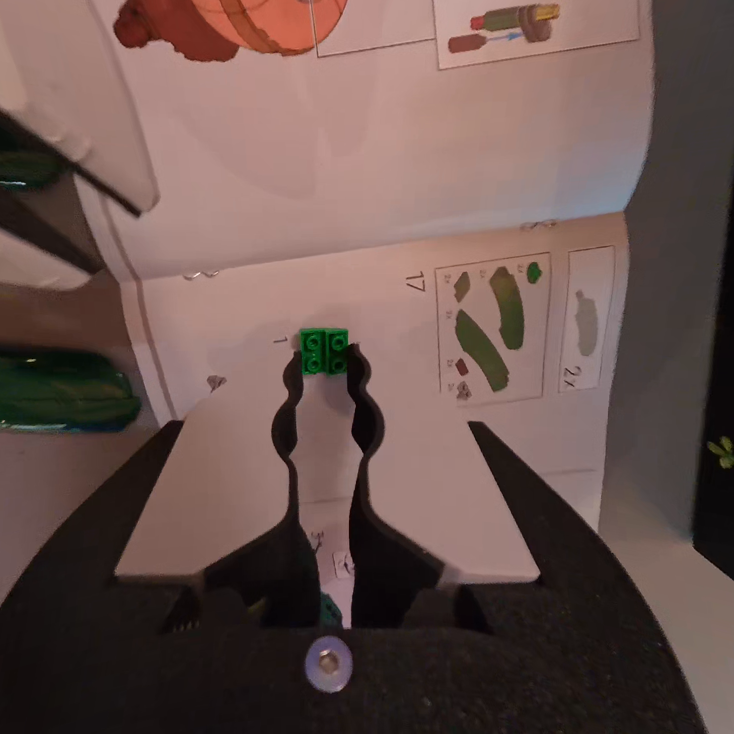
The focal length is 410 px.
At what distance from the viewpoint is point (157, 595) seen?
5.6cm

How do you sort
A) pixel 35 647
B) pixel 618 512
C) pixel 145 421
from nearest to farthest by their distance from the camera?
pixel 35 647, pixel 145 421, pixel 618 512

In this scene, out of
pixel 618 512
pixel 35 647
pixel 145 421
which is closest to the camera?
pixel 35 647

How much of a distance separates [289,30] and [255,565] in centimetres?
14.4

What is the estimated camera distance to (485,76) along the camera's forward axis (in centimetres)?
13.0

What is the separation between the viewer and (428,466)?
8.3 cm

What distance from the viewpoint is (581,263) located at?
0.150m

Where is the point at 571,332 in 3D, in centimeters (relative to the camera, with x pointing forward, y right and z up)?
(15.7, 7.4, 1.2)

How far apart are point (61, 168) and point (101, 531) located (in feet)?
0.404

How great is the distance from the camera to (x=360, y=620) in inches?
7.36

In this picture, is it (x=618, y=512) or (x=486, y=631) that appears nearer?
(x=486, y=631)

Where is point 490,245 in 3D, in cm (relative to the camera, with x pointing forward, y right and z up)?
(14.7, 4.1, 4.1)

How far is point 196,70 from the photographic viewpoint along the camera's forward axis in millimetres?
122

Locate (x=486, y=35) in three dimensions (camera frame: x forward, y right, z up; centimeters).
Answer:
(12.8, 3.4, 9.7)

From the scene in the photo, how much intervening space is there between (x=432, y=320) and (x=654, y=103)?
0.094 meters

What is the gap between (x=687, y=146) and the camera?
0.145 metres

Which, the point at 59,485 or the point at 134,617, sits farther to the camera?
the point at 59,485

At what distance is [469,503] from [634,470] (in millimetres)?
138

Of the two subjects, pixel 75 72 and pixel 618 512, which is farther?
pixel 618 512

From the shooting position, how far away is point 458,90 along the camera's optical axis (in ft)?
0.427

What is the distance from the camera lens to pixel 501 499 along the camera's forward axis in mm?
77

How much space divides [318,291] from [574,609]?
116mm

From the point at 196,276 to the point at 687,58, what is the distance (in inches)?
6.68
